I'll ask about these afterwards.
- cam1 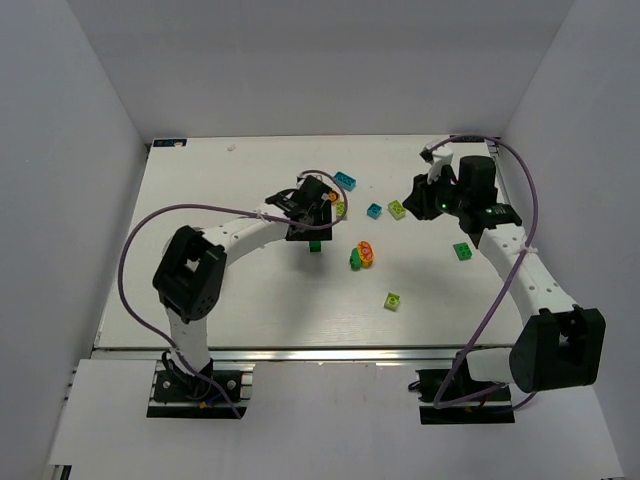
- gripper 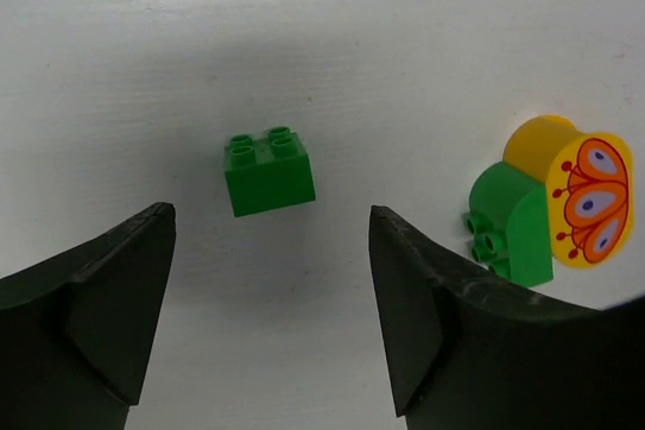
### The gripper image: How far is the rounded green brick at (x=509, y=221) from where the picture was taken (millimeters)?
193 millimetres

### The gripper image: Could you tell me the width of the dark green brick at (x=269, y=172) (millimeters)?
31 millimetres

